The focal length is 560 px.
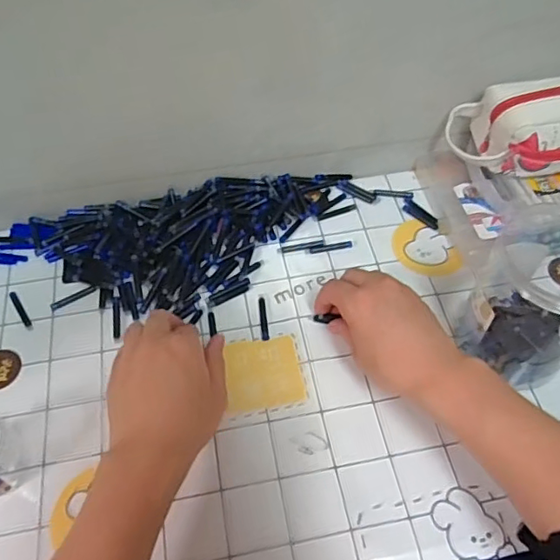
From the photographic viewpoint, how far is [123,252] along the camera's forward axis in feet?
1.961

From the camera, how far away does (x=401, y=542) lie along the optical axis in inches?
18.21

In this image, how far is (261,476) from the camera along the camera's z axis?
1.589 feet

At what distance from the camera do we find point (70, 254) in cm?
60.7

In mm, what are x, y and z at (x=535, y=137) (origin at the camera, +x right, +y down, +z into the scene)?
(258, -144, 559)

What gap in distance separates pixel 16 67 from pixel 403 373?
18.27 inches

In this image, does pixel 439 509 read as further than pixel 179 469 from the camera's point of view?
Yes

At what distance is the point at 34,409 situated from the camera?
515mm

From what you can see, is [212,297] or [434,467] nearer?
[434,467]

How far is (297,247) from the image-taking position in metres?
0.621

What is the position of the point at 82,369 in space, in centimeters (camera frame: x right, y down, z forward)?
(-18.6, 8.3, 53.9)

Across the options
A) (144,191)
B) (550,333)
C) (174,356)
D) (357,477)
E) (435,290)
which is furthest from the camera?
(144,191)

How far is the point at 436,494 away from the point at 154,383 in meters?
0.250

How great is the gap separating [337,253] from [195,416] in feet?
0.877

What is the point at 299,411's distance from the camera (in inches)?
20.40

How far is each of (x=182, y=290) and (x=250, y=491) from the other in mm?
206

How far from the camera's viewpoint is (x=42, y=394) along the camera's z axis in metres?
0.524

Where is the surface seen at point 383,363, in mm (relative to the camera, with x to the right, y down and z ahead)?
(83, 67, 461)

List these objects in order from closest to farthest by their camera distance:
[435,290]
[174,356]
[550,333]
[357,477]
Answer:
[174,356], [357,477], [550,333], [435,290]

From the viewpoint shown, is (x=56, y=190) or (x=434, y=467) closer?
(x=434, y=467)

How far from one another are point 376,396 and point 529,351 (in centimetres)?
14.7

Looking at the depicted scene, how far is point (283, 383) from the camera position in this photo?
53.5 cm

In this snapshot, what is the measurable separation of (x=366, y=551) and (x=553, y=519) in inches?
5.85
